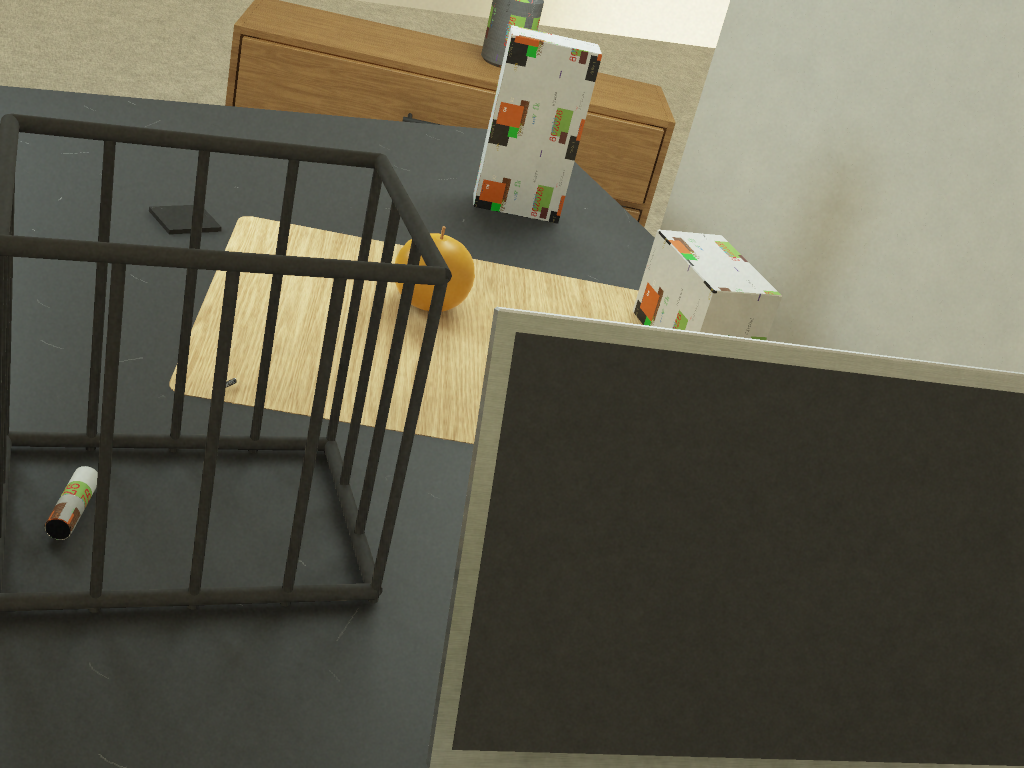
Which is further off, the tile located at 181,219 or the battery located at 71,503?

It's the tile.

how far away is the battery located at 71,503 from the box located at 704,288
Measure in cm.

Around 50.4 cm.

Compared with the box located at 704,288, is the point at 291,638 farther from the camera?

No.

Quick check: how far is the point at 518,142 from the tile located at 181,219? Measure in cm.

Roughly 33.3 cm.

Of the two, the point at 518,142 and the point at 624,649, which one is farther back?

Probably the point at 518,142.

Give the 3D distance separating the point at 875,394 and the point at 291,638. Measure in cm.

Approximately 31.3 cm.

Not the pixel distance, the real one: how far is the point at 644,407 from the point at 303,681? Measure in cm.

I get 21.8 cm.

